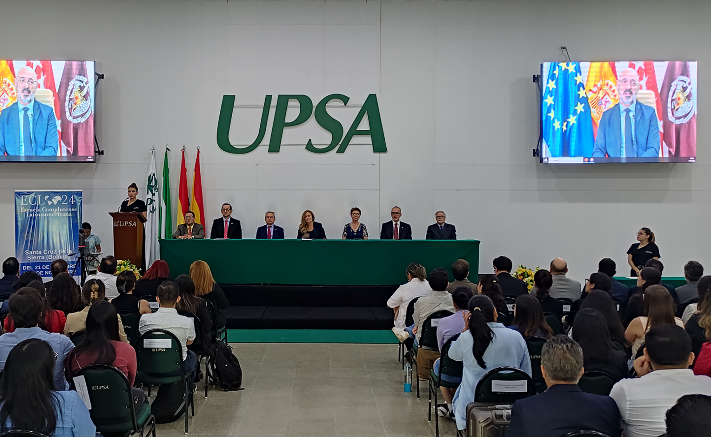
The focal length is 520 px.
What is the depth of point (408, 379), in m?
4.79
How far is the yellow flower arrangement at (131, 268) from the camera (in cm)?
719.1
